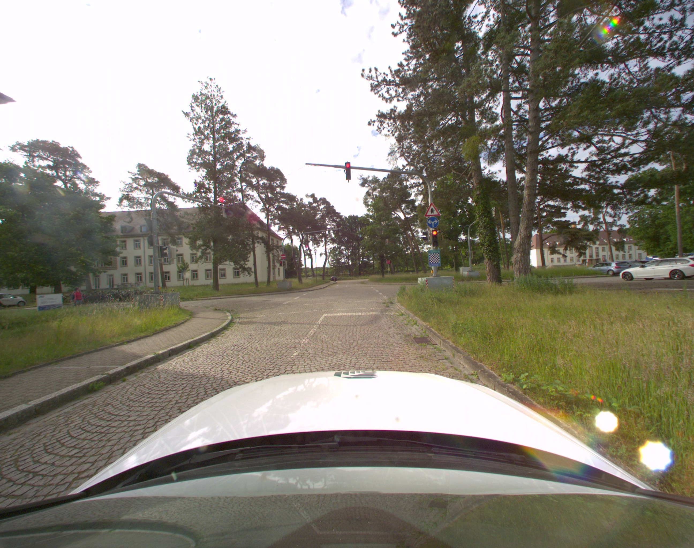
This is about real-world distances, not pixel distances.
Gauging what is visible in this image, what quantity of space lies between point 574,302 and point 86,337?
12.6m

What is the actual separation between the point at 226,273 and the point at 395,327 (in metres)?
53.8

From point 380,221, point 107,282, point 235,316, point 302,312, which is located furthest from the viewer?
point 107,282

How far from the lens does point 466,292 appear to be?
10913mm

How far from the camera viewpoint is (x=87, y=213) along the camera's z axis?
2502 cm

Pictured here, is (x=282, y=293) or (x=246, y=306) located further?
(x=282, y=293)

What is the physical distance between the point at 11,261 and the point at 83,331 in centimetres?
2625

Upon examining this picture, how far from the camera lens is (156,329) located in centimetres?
794

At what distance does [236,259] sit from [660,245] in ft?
367

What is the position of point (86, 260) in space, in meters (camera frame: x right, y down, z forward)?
(-29.53, -1.36, 28.88)

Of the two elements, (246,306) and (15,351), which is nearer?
(15,351)

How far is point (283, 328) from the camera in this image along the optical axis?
7780 millimetres

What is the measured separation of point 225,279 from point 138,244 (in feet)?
63.6

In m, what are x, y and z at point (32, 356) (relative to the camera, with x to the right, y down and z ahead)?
(-6.31, 1.64, 5.13)

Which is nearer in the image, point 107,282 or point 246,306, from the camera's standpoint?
point 246,306

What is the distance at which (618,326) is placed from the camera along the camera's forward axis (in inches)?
125

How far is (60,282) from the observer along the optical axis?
84.6ft

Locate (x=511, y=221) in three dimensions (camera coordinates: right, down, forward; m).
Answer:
(8.25, -2.59, 13.44)

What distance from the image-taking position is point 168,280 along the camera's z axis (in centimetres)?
5389

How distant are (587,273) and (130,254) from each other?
250ft

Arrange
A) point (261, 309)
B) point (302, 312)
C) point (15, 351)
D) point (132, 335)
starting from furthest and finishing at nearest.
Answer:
point (261, 309)
point (302, 312)
point (132, 335)
point (15, 351)

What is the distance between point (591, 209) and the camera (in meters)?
13.7

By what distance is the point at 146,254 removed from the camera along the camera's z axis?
54.0m
